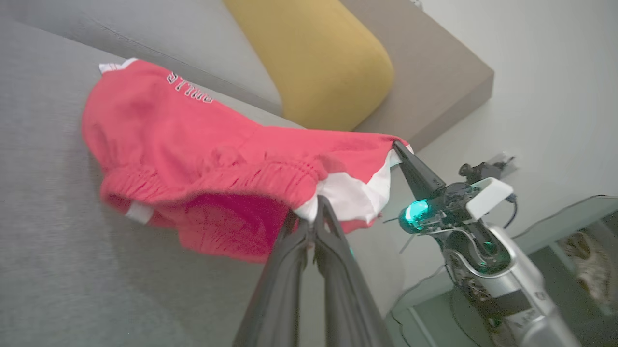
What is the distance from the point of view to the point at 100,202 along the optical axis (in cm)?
18.8

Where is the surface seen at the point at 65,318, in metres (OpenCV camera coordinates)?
(-0.149, 0.083, 0.135)

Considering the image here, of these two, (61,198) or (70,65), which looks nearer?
(61,198)

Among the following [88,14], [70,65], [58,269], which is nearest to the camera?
[58,269]

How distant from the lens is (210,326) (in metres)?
0.20

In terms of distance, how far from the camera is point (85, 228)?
17.0 centimetres

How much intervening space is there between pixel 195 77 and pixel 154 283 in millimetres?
514

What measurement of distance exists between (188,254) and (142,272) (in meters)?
0.04

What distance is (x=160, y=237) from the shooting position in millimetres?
206

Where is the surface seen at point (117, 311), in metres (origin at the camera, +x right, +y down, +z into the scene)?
(-0.132, 0.087, 0.156)

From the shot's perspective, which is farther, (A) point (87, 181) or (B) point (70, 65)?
(B) point (70, 65)

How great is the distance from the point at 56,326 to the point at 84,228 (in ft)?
0.22

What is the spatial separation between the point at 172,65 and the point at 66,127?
1.203ft

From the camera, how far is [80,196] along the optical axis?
180 millimetres

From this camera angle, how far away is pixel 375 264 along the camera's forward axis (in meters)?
0.49

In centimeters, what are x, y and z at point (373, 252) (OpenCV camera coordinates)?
(14.1, 14.9, 51.3)

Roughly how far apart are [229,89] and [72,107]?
0.46 m

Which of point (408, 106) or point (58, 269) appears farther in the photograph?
point (408, 106)

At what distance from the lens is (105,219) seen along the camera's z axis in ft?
0.60

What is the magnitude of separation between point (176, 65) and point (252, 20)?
1.710 feet

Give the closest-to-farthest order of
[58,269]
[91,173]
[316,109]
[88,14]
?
[58,269]
[91,173]
[88,14]
[316,109]

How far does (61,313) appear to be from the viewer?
0.14 metres

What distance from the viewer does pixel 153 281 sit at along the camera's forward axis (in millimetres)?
182
